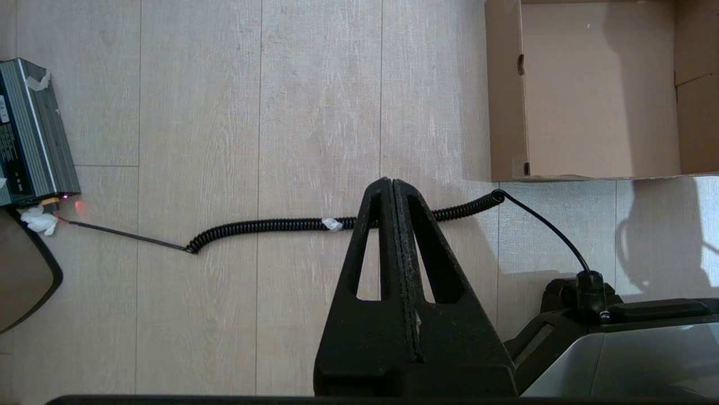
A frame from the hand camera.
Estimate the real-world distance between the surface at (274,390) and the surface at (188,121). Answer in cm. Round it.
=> The 3D distance between the surface at (274,390) and the surface at (188,121) comes to 48 cm.
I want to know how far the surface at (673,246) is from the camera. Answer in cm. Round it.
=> Seen from the camera, the surface at (673,246) lies at a depth of 64 cm.
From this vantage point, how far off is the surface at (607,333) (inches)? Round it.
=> The camera sees the surface at (607,333) at a depth of 15 in.
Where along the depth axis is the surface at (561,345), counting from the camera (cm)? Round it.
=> Along the camera's viewing axis, the surface at (561,345) is 39 cm out.
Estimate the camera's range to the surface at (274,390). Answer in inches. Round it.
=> The distance between the lens and the surface at (274,390) is 24 in.
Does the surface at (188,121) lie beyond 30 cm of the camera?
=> Yes
